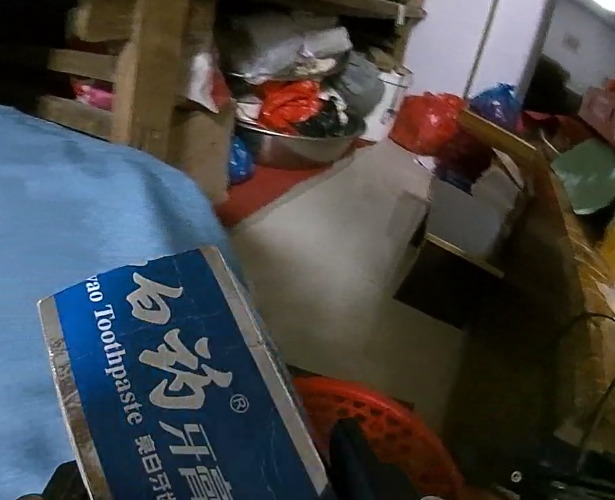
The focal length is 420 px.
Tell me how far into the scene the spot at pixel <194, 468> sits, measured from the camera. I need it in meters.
About 0.077 m
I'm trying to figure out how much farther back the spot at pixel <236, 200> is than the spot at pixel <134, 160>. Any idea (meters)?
About 0.812 m
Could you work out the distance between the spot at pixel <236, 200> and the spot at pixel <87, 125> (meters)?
About 0.566 m
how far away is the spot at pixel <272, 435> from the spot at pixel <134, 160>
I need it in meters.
About 0.355 m
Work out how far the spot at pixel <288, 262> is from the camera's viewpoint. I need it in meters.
About 1.043 m
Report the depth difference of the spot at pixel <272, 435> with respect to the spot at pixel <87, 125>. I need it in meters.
About -0.575 m
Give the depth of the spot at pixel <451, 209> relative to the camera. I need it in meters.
About 1.055 m
